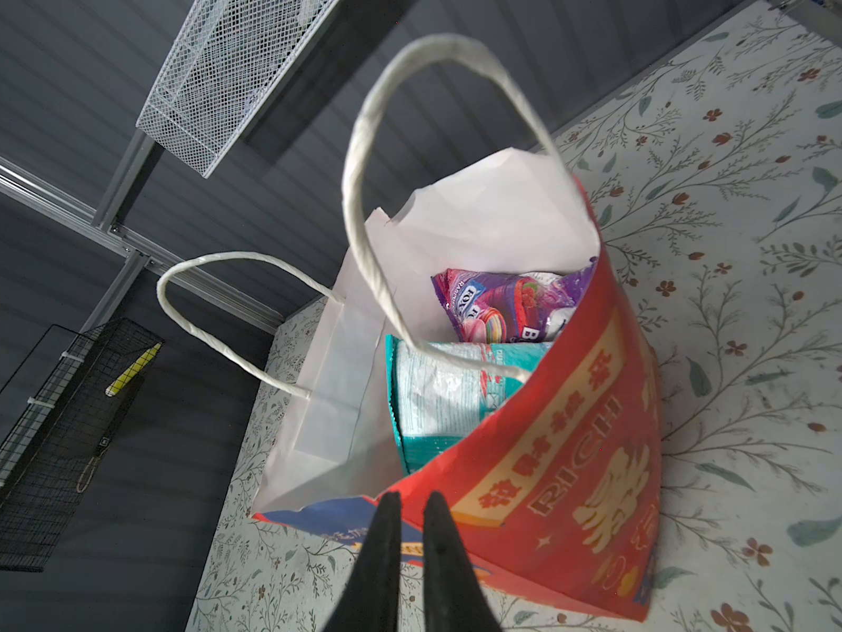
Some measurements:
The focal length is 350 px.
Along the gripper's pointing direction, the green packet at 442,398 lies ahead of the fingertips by 11.0 centimeters.
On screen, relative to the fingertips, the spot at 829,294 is higher.
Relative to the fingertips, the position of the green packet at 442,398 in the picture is higher.
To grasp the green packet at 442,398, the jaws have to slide right.
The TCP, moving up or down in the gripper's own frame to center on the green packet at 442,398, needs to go 5.5 centimeters down.
